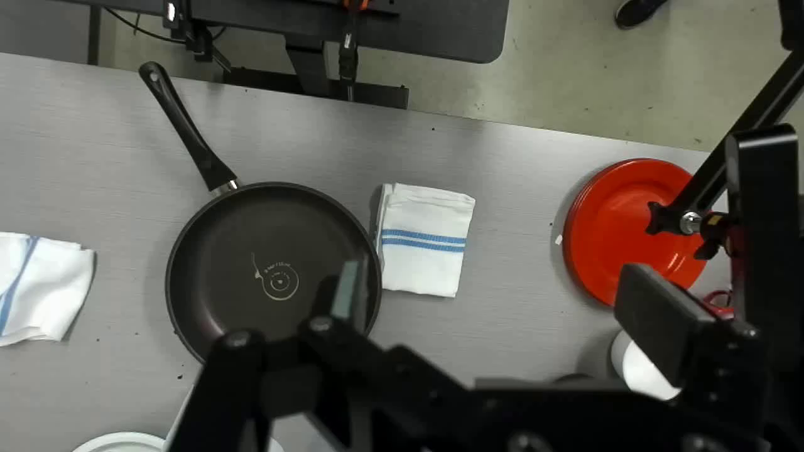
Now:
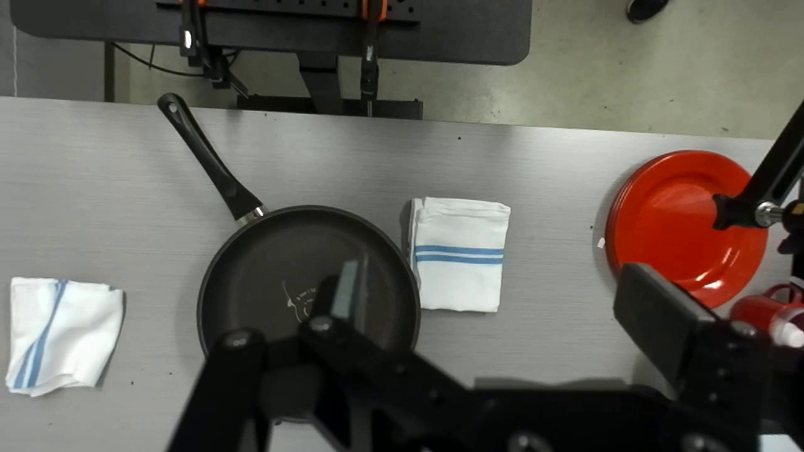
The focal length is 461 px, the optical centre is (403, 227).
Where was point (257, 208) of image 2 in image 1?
[232, 181]
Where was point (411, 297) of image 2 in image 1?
[374, 278]
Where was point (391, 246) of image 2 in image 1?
[358, 227]
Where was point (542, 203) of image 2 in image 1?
[507, 197]
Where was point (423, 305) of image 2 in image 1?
[385, 286]
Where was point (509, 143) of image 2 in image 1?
[481, 138]
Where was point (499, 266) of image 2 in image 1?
[460, 254]
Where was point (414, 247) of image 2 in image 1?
[381, 230]
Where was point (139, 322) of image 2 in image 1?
[109, 283]
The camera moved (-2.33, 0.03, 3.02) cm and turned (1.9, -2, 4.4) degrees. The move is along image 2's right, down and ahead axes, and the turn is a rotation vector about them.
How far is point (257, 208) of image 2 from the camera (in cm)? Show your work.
In image 1: (232, 181)
Lens distortion: small
With the camera's turn undone = (232, 181) rotated by (-1.9, 2, -4.4) degrees = (248, 209)
Disparity in x = 248 - 257 = -9 px, too small to triangulate
Depth: about 63.0 cm
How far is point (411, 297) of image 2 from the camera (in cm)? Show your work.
In image 1: (374, 278)
Lens distortion: small
With the camera's turn undone = (374, 278) rotated by (-1.9, 2, -4.4) degrees = (395, 295)
Disparity in x = 395 - 411 = -16 px
Pixels from centre = 395 - 403 = -8 px
Depth = (focal length * move right - pixels from centre * move ahead) / disparity = (461 * (-2.33) - (-8) * 3.02) / (-16) = (-1074.13 - (-24.16)) / (-16) = -1049.97 / (-16) = 65.6 cm
